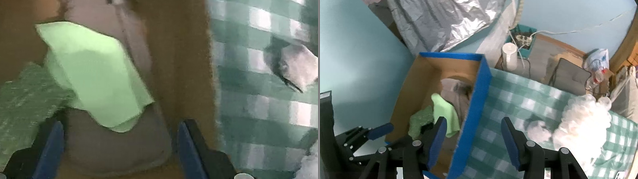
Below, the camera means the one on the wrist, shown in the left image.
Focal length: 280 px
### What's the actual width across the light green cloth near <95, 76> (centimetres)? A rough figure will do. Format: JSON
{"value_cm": 7}

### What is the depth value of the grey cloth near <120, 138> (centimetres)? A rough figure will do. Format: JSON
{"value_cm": 27}

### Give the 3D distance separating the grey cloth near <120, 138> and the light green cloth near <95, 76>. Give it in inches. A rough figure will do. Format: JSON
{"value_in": 3}

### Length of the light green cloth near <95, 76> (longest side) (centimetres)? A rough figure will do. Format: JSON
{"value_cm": 13}

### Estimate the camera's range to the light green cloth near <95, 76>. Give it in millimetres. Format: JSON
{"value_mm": 262}

